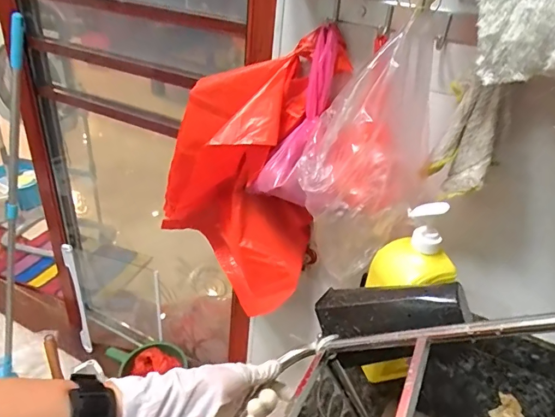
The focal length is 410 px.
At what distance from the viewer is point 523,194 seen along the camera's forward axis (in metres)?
0.597

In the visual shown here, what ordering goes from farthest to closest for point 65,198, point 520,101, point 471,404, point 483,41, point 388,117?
point 65,198 > point 471,404 > point 520,101 > point 388,117 > point 483,41

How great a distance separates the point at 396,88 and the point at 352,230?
0.630ft

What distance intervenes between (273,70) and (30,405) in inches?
20.14

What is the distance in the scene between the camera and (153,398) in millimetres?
368

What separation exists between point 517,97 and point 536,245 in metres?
0.222

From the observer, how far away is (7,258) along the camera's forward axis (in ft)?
6.232

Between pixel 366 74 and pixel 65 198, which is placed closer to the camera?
pixel 366 74

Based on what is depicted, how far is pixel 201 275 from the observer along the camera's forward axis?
1.507 metres

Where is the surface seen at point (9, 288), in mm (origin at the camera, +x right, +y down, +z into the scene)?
(-1184, 355, 1829)

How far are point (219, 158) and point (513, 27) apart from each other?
1.435ft

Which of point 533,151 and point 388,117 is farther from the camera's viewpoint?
point 533,151

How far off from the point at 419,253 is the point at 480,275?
0.589ft

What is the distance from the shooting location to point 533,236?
60.6 cm

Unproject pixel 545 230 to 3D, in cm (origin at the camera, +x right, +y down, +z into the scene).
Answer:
(38.6, 3.1, 59.6)

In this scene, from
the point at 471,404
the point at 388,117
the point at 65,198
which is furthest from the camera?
the point at 65,198

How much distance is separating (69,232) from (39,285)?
39.2 centimetres

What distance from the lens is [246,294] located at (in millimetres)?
803

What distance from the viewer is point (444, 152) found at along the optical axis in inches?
20.91

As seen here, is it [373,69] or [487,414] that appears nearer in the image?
[373,69]

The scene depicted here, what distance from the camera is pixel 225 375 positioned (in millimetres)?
422

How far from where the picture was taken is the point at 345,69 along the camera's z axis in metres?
0.615

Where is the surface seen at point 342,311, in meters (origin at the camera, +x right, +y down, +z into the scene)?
(0.077, 0.121, 0.489)
